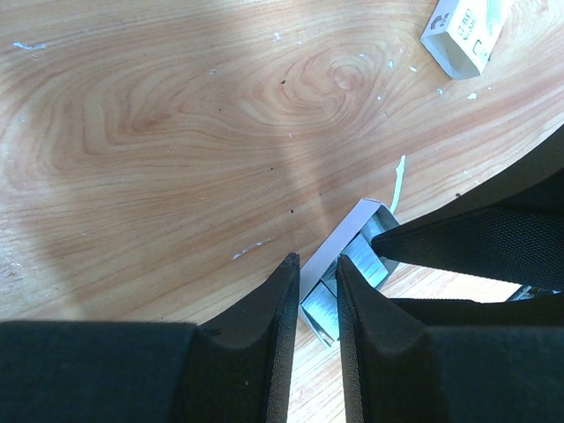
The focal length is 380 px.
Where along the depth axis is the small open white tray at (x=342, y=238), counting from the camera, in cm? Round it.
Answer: 16 cm or so.
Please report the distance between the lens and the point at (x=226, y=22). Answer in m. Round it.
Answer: Its depth is about 0.13 m.
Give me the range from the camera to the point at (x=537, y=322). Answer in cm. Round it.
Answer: Estimated at 7 cm.
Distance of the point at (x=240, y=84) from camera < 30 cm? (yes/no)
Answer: yes
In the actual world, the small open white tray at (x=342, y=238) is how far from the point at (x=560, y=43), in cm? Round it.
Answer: approx 21 cm
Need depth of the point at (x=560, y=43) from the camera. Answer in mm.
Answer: I'd estimate 228 mm.
